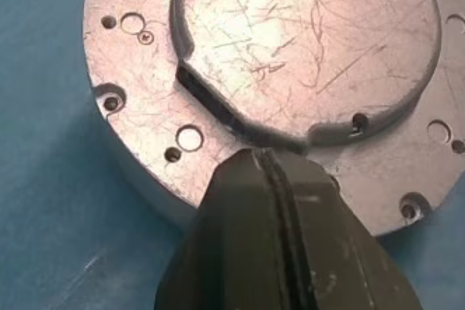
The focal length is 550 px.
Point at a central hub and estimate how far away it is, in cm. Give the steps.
Position in the image: (306, 37)
Edge pixels: (173, 1), (438, 48)
Apparent span = √((438 − 173)² + (48 − 1)²) = 269 px
Actual span ≈ 5.9 cm
Depth = focal length × actual span ÷ apparent span = 550 × 5.9 ÷ 269 = 12.1 cm
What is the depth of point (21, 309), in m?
0.118
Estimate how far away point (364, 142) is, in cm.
11.2
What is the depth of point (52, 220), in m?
0.132
